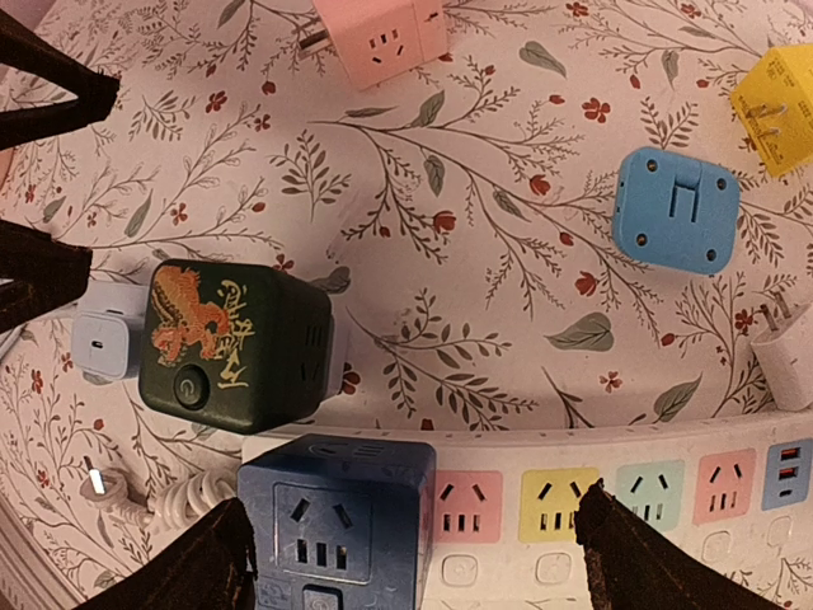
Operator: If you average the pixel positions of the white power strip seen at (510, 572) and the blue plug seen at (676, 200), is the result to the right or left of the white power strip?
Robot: right
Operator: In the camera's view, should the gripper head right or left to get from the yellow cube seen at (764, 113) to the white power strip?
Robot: left
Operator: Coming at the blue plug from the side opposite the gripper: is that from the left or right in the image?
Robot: right
